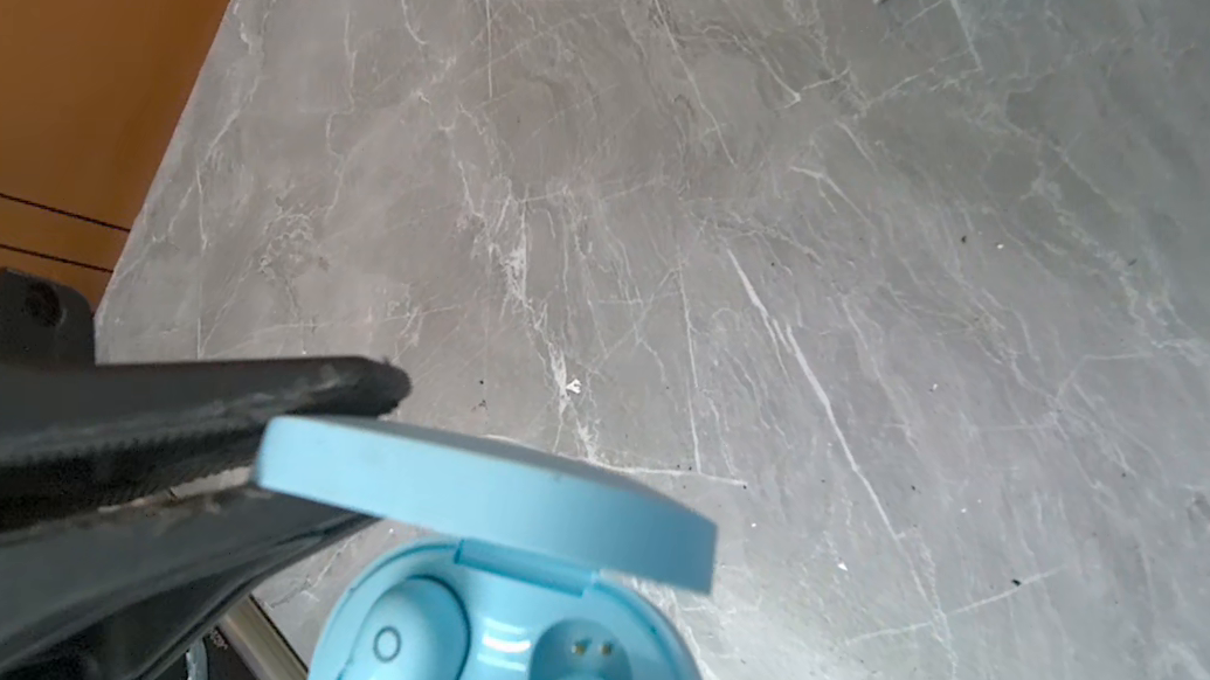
Guess the length of the lid near (470, 488). Measure in centimeters. No need to be exact. Answer in a sentence.
The maximum extent of the lid near (470, 488) is roughly 5 cm.
Which has the larger distance to the camera, the pale blue charging case or the pale blue earbud near (408, 653)? Answer in a sentence.
Comparing the pale blue earbud near (408, 653) and the pale blue charging case, the more distant object is the pale blue earbud.
Need depth of the lid near (470, 488) from the camera. Measure in centimeters. No need to be exact. Answer in a sentence.
From the lens, the lid near (470, 488) is about 8 cm away.
